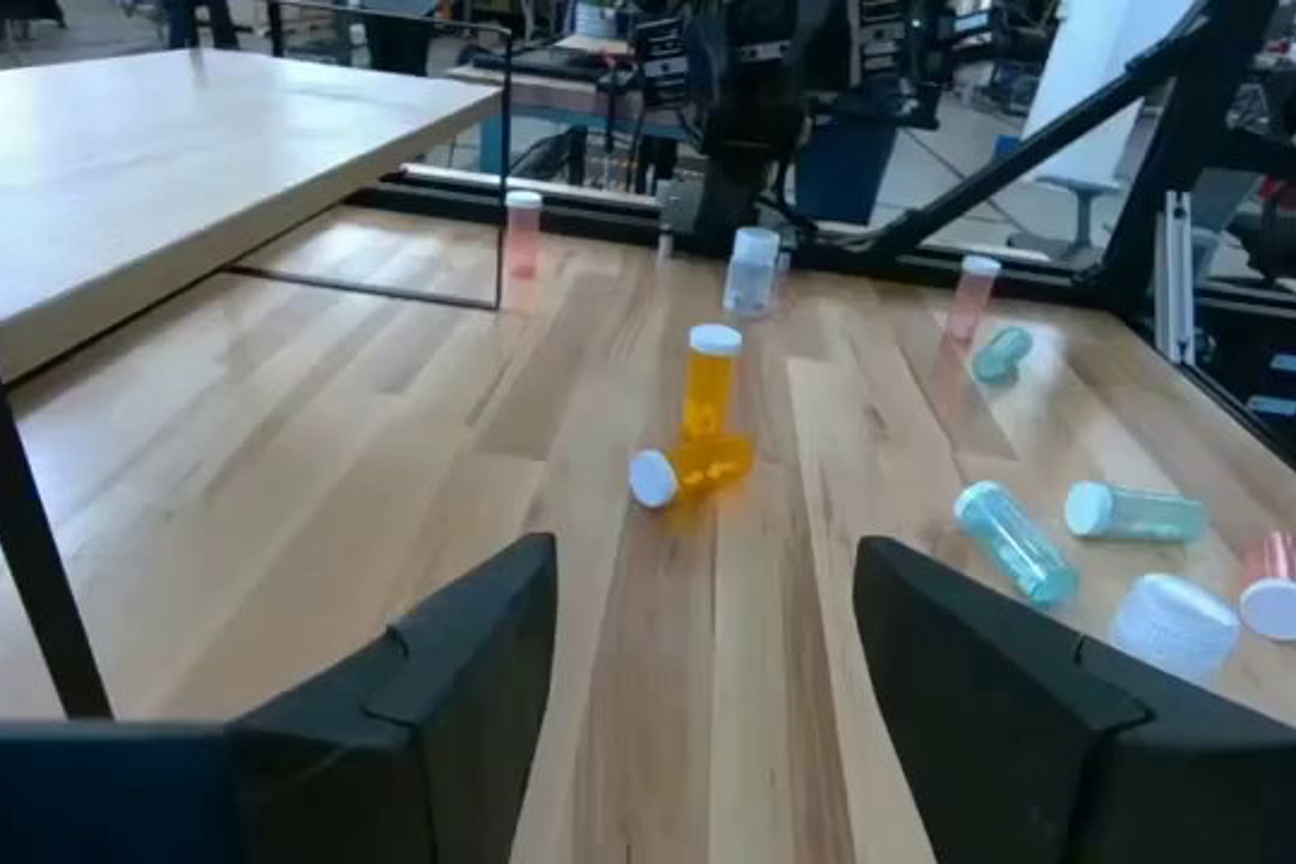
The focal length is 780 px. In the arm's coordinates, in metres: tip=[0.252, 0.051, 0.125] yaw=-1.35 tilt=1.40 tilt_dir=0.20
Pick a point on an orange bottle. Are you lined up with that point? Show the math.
Orange bottle: at (675, 476)
Going straight down, the gripper lands: below the picture
Error right in the picture ≈ 0.015 m
Error up in the picture ≈ 0.228 m
Picture right, in the arm's axes = (cos(yaw), sin(yaw)) = (cos(-1.35), sin(-1.35)) = (0.219, -0.976)
Picture up, in the arm's axes = (-sin(yaw), cos(yaw)) = (0.976, 0.219)
Move = error right × picture right + error up × picture up = 0.015 × (0.219, -0.976) + 0.228 × (0.976, 0.219) = (0.226, 0.035) m
Target = tip + move = (0.252, 0.051) + (0.226, 0.035) = (0.478, 0.086) m
Length of the move = √(0.226² + 0.035²) = 0.229 m
Lined up (within 0.02 m)? 0.229 ≥ 0.02, so no
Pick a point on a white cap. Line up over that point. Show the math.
White cap: at (1278, 603)
Going straight down, the gripper lands: below the picture
Error right in the picture ≈ 0.279 m
Error up in the picture ≈ 0.171 m
Picture right, in the arm's axes = (cos(yaw), sin(yaw)) = (cos(-1.35), sin(-1.35)) = (0.219, -0.976)
Picture up, in the arm's axes = (-sin(yaw), cos(yaw)) = (0.976, 0.219)
Move = error right × picture right + error up × picture up = 0.279 × (0.219, -0.976) + 0.171 × (0.976, 0.219) = (0.228, -0.235) m
Target = tip + move = (0.252, 0.051) + (0.228, -0.235) = (0.480, -0.184) m
Length of the move = √(0.228² + (-0.235)²) = 0.327 m
Lined up already (within 0.02 m)? 0.327 ≥ 0.02, so no
